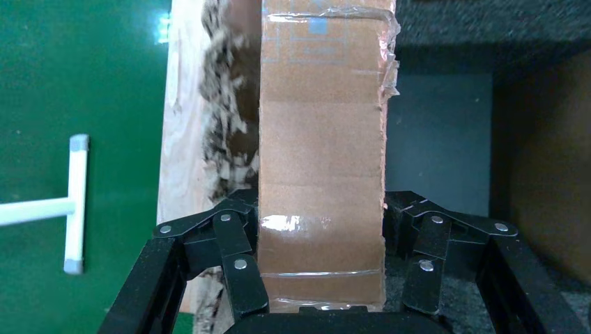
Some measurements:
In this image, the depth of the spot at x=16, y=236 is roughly 0.41 m.
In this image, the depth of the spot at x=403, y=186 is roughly 0.33 m.
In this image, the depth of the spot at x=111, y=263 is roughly 0.39 m.
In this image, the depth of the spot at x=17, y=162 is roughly 0.40 m.
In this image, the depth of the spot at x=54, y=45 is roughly 0.37 m.
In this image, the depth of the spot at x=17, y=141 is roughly 0.40 m.
